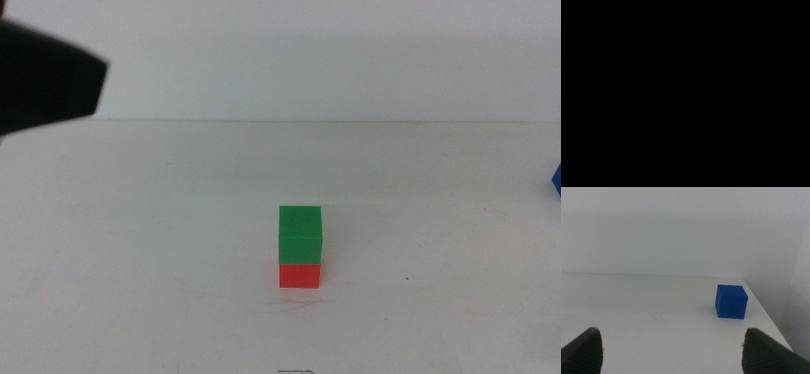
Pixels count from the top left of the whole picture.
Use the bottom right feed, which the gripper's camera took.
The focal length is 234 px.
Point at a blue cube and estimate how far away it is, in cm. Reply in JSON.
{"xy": [732, 301], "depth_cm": 46.7}
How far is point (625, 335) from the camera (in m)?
0.420
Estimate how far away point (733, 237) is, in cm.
64.9
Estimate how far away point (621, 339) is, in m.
0.407
